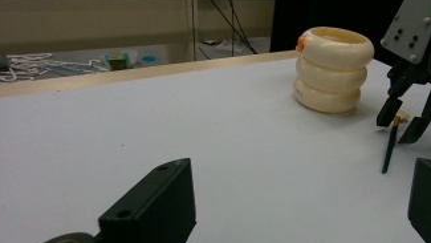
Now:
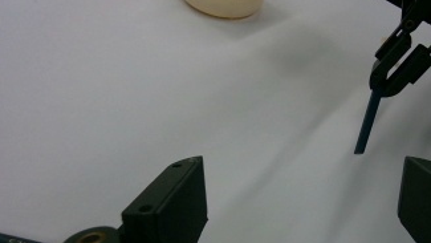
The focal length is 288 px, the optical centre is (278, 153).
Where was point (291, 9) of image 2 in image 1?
hidden
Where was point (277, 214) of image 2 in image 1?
out of view
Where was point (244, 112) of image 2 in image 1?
[342, 182]
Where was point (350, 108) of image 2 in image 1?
out of view
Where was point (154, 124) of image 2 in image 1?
[272, 183]
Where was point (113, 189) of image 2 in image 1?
[242, 225]
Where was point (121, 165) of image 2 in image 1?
[248, 209]
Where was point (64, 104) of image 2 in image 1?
[213, 164]
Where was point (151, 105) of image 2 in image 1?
[271, 170]
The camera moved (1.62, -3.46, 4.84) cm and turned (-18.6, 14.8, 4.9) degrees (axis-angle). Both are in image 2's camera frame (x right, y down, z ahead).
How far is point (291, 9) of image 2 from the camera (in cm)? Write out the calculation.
Match in image 1: hidden, so can't triangulate
Depth ≈ 38.4 cm
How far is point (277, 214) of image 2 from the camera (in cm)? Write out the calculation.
Match in image 1: out of view, so can't triangulate
Depth ≈ 19.9 cm
